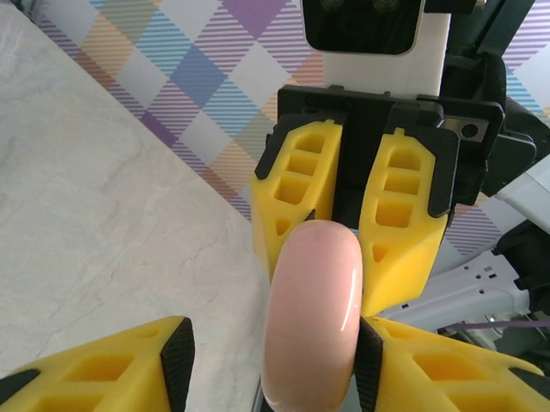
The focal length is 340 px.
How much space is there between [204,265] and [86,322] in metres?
0.201

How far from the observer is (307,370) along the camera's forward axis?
0.255 ft

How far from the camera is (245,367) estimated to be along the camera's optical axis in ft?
1.523

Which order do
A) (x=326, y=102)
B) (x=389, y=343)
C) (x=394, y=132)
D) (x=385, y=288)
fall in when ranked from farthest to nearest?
(x=326, y=102)
(x=394, y=132)
(x=385, y=288)
(x=389, y=343)

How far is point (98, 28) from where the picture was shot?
2.181 ft

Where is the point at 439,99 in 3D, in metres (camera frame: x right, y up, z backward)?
(0.072, 0.046, -0.142)

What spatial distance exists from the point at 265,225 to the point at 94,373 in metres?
0.060

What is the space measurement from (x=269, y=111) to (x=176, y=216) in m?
0.280

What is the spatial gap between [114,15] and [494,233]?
2.872ft

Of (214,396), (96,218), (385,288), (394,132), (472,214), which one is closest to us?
(385,288)

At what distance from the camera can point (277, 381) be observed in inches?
3.15

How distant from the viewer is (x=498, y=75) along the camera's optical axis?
19.1cm

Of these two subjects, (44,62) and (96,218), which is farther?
(44,62)

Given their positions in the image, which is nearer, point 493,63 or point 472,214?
point 493,63

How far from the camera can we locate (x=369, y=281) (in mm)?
94

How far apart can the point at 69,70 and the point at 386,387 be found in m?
0.707

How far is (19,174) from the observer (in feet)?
1.338

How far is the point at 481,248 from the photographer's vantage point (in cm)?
70.8

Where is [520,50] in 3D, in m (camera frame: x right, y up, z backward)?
(0.404, 0.254, -0.540)

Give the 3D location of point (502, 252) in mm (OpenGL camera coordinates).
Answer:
(278, -55, -400)

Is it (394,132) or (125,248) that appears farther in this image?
(125,248)

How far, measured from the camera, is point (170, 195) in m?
0.580

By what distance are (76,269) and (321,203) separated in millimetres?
367
